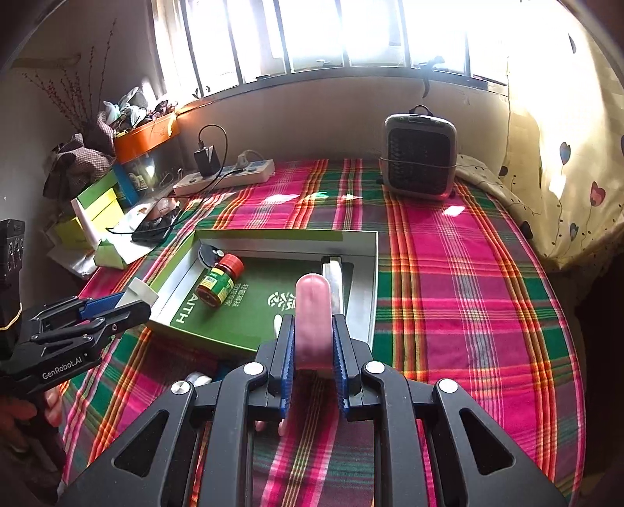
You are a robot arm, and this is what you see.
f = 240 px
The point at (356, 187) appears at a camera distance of 40.6 centimetres.
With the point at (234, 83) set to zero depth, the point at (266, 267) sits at -22.3 centimetres.
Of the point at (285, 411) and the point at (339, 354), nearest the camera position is the point at (285, 411).
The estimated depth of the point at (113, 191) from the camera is 50.0 centimetres.
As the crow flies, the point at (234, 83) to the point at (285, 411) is 72.0 centimetres.
